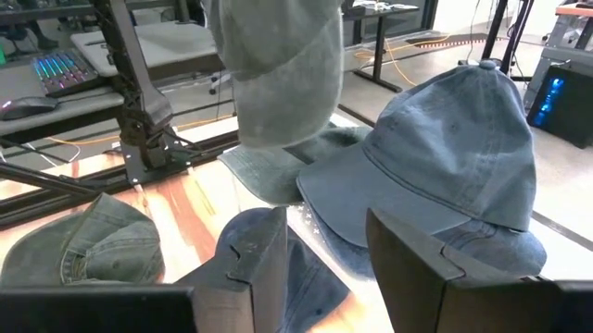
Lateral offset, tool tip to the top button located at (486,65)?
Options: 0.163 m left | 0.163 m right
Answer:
0.163 m right
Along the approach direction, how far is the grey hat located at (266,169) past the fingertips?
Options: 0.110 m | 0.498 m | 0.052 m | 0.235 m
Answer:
0.235 m
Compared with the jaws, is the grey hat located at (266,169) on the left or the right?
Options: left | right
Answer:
left
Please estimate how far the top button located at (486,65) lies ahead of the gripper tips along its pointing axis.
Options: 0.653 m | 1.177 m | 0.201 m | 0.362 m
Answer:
0.201 m
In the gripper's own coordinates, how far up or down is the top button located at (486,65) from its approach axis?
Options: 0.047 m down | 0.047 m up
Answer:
0.047 m up
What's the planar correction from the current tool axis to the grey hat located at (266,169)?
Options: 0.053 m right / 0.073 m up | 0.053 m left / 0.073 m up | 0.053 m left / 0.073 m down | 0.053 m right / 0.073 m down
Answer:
0.053 m left / 0.073 m down
